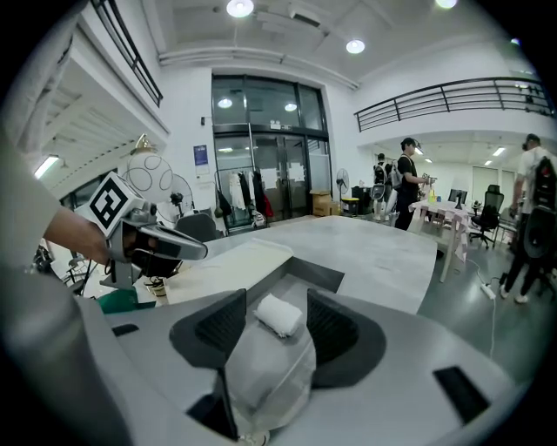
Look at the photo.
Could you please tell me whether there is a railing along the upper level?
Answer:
Yes, there is.
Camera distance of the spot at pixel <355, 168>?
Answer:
approximately 3.90 meters
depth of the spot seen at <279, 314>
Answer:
approximately 0.17 meters
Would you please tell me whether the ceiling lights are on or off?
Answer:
The ceiling lights are on.
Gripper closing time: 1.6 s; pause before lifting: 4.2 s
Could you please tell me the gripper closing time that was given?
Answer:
The gripper closing time given is 1.6 s.
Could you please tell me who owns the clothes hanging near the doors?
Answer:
I'm sorry, but the photo can't tell me who owns those clothes.
